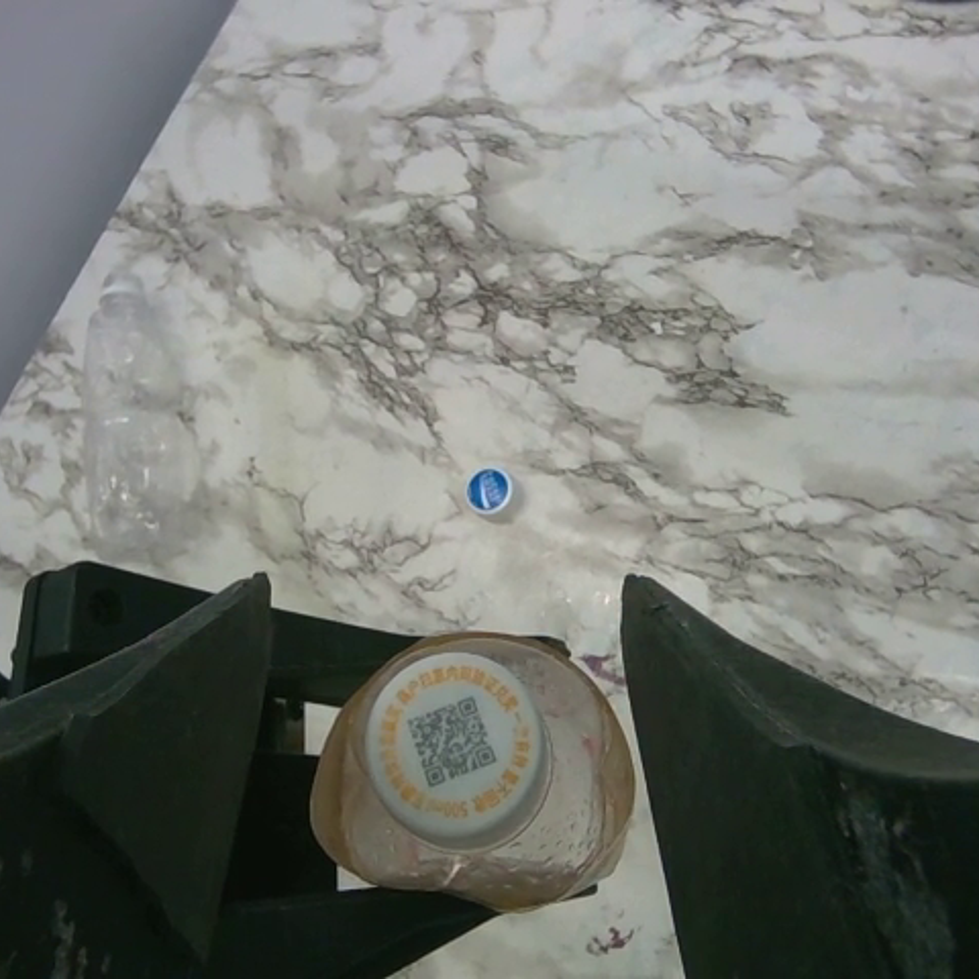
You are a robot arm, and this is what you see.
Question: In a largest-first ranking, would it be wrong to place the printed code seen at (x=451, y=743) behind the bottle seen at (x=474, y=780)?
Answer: no

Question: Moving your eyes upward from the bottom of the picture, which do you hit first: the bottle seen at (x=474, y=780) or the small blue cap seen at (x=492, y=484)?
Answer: the bottle

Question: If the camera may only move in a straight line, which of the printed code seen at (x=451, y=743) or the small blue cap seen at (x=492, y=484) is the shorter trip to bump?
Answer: the printed code

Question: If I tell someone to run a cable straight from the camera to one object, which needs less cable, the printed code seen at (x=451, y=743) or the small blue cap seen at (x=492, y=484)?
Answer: the printed code

